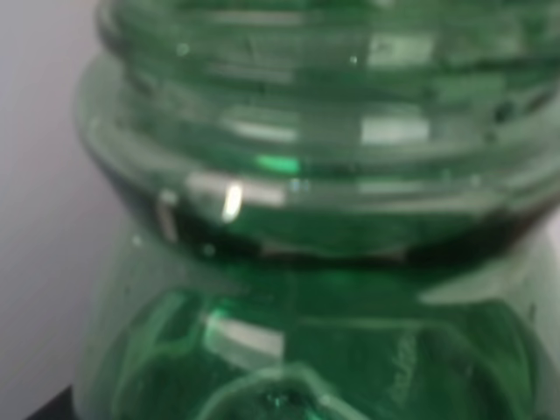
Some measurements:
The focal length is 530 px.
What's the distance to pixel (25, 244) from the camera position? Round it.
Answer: 38 centimeters
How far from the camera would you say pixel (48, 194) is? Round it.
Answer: 39 centimeters
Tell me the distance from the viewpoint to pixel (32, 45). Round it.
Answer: 34 centimeters
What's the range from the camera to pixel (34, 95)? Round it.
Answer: 35 centimeters
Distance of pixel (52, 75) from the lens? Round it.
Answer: 36 centimeters
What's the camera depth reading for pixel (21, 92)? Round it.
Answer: 35 centimeters
